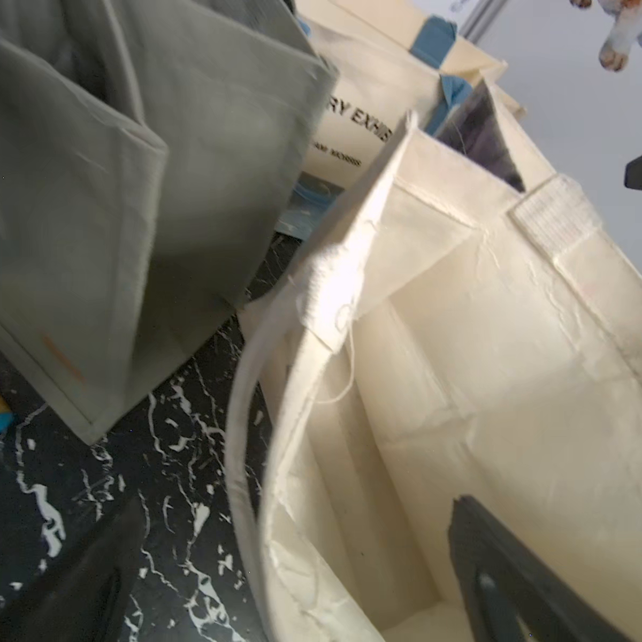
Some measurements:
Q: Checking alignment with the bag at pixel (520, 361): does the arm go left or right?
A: Right
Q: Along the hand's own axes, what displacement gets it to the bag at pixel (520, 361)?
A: Right 0.157 m / down 0.055 m / forward 0.150 m
